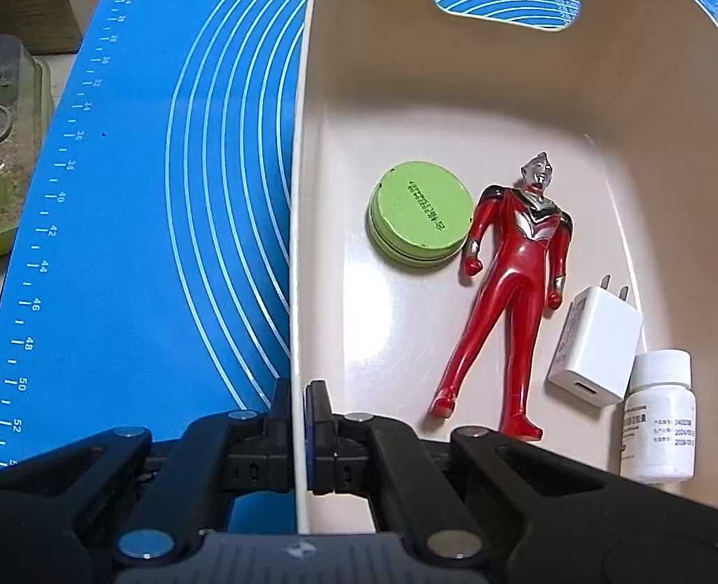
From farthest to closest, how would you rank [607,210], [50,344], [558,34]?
[607,210], [558,34], [50,344]

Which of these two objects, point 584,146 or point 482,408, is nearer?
point 482,408

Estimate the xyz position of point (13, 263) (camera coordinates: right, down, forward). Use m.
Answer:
(-0.171, -0.013, 0.220)

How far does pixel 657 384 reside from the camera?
219mm

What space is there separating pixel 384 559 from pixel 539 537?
20 mm

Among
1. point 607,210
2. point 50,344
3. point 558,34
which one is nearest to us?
point 50,344

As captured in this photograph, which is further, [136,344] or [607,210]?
[607,210]

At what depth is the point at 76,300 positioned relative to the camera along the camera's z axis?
219 millimetres

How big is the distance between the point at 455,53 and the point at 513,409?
182mm

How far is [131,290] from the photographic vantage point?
22.5 cm

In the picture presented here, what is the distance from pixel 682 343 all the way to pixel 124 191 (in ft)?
0.979

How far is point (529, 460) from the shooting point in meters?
0.083

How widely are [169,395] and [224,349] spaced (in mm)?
32

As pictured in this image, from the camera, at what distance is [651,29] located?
0.733 ft

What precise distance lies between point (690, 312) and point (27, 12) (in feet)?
3.342

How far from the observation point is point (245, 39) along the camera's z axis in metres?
0.288

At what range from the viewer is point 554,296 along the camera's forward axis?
244 millimetres

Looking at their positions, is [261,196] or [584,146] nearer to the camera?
[261,196]

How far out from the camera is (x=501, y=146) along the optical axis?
283 mm

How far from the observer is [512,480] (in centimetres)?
7.5

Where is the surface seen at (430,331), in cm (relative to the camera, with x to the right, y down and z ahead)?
(3.3, 1.8, 24.0)

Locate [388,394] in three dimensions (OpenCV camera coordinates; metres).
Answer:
(0.013, 0.045, 0.227)

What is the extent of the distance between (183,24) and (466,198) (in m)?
0.206
